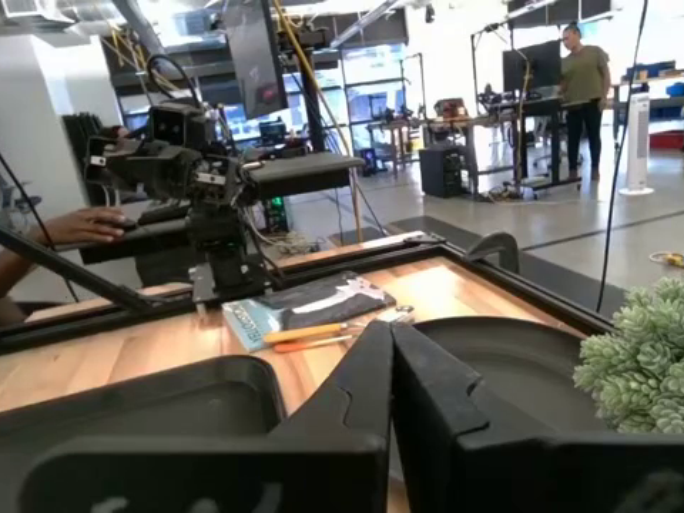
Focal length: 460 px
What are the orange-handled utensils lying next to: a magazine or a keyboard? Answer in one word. Magazine
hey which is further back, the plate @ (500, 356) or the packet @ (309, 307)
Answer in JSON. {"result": "packet"}
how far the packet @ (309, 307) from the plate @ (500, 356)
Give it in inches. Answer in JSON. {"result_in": 11.4}
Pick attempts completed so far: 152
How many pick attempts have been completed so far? 152 pick attempts
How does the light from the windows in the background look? Very bright and washed out
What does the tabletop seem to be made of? It seems to be made of light-coloured wood.
